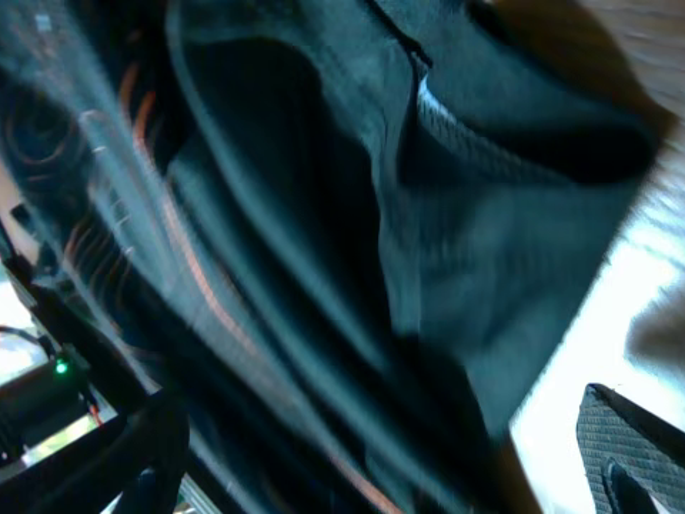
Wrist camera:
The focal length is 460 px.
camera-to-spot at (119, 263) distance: 8.8 in.
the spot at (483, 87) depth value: 3.4 in.
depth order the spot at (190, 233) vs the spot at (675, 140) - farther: The spot at (190, 233).
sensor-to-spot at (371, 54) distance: 4.1 in.
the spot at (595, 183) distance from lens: 3.1 in.
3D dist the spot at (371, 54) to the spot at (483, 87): 1.2 in.
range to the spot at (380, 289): 5.0 in.
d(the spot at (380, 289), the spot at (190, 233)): 2.5 in.
